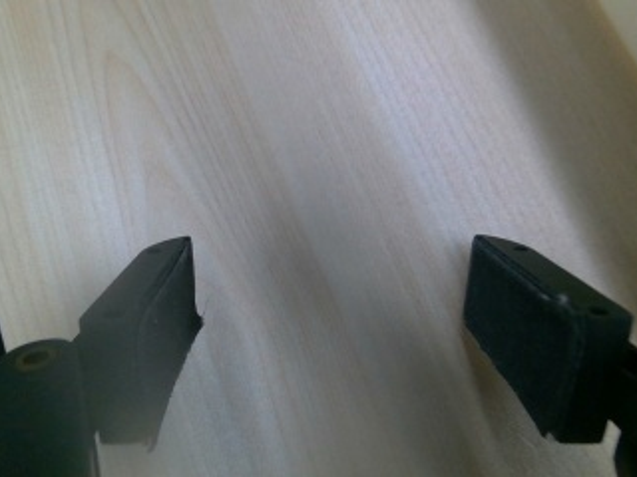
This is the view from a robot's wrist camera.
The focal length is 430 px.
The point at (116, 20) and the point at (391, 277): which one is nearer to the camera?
The point at (391, 277)
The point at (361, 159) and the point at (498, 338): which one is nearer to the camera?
The point at (498, 338)
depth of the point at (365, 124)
12.3 cm
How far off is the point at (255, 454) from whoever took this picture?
12.0 cm
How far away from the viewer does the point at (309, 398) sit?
11.8 cm
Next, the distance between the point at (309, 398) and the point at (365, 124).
7.8 cm
